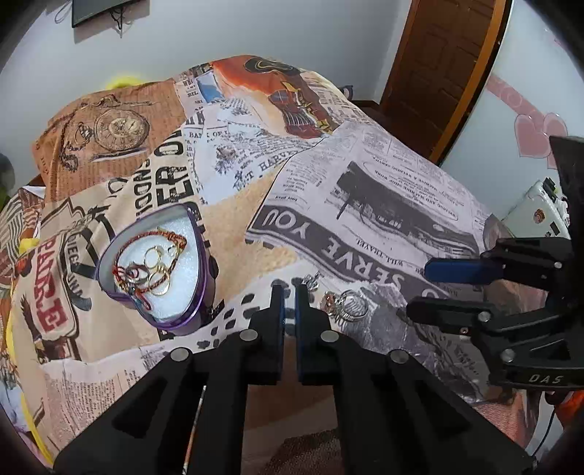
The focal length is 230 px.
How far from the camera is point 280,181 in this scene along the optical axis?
0.199 metres

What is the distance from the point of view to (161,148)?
23.3 centimetres

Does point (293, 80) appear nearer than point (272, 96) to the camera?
No

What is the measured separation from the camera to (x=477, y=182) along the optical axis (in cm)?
82.1

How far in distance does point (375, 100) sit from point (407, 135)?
504mm

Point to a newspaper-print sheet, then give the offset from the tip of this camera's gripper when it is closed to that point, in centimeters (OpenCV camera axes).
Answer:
(365, 205), offset (6.8, -6.3, 6.9)

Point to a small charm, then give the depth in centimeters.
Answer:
(343, 303), 13.2 centimeters

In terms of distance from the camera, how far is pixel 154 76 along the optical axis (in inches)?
31.23

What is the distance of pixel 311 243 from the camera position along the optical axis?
155 mm

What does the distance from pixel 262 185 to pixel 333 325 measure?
0.139m

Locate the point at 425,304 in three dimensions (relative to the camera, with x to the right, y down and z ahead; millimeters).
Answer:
(79, 41, 112)

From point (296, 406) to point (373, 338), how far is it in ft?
0.195

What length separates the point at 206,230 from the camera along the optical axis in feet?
0.641

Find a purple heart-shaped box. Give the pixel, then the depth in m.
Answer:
(161, 278), 0.144 m

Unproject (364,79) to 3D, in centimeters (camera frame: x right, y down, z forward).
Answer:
(63.9, -138.6, 156.1)

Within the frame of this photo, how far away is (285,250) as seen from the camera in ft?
0.493

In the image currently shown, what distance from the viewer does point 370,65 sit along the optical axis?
1448mm

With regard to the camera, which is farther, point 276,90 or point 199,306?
point 276,90

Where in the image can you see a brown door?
[438, 66]

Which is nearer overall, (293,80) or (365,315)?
(365,315)

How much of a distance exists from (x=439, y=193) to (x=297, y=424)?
276 millimetres
